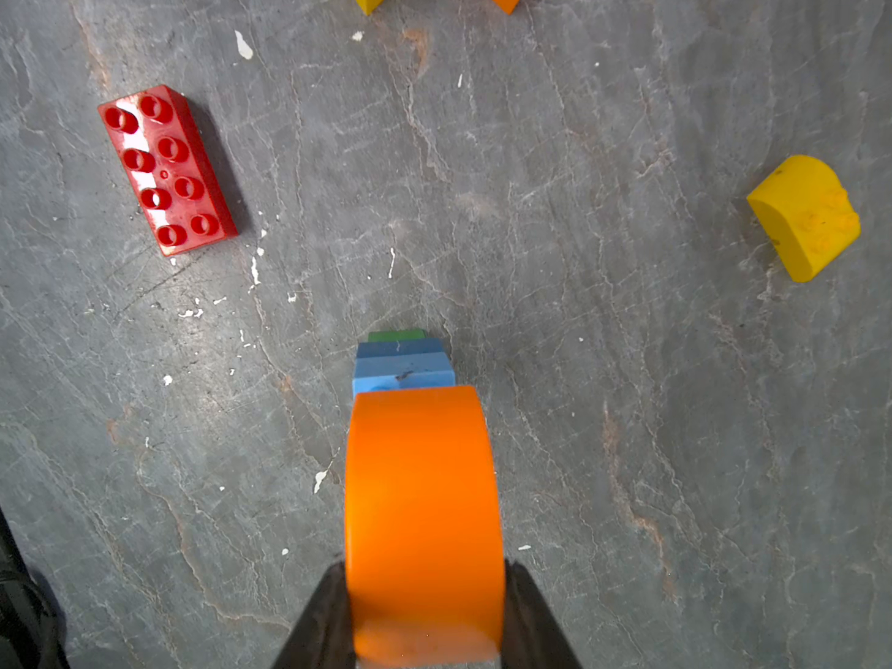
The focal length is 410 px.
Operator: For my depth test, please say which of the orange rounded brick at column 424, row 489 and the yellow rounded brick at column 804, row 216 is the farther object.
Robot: yellow rounded brick
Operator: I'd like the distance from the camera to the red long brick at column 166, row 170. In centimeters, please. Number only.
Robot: 18.9
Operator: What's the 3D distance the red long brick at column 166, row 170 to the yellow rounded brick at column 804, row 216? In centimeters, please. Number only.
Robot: 32.8
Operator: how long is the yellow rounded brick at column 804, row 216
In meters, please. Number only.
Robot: 0.059
